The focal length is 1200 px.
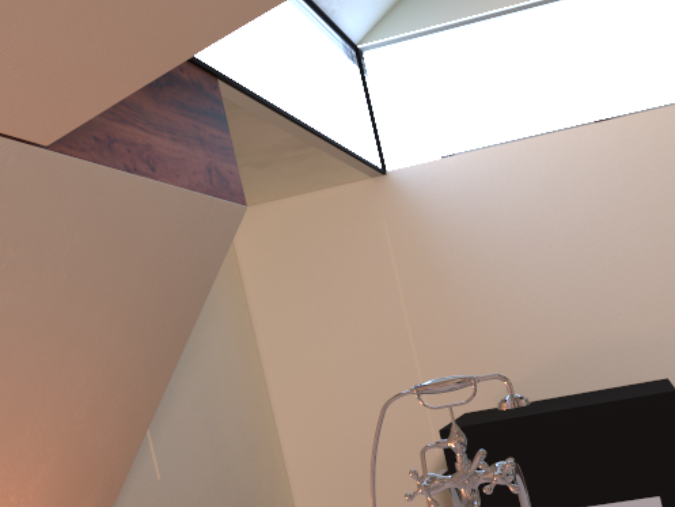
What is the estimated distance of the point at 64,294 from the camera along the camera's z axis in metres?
2.47

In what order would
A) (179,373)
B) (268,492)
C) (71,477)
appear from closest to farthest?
(71,477), (179,373), (268,492)

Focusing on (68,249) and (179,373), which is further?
(179,373)

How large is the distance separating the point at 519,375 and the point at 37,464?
320 cm

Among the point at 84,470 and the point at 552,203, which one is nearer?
the point at 84,470

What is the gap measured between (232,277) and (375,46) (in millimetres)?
1270

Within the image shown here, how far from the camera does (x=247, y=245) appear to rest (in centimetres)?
585

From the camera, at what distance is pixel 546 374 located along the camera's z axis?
5.51 m

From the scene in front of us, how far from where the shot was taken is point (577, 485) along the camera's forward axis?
4.37 meters

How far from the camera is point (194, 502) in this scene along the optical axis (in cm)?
453

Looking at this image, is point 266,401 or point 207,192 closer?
point 207,192

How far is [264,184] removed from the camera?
531cm

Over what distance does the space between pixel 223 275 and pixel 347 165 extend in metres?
0.81

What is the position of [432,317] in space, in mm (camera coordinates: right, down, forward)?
(443, 299, 5635)

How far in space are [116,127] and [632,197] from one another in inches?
135

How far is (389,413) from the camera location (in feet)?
18.6

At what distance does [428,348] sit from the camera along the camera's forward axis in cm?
563

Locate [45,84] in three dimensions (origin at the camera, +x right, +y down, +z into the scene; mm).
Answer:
(-473, -270, 1977)

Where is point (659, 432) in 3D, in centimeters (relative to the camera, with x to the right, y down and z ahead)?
(115, 64, 431)

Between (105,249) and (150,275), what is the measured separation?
0.31 m

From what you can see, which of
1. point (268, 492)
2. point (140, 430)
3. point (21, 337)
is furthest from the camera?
point (268, 492)

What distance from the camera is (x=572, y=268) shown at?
18.1 ft

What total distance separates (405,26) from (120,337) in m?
3.26
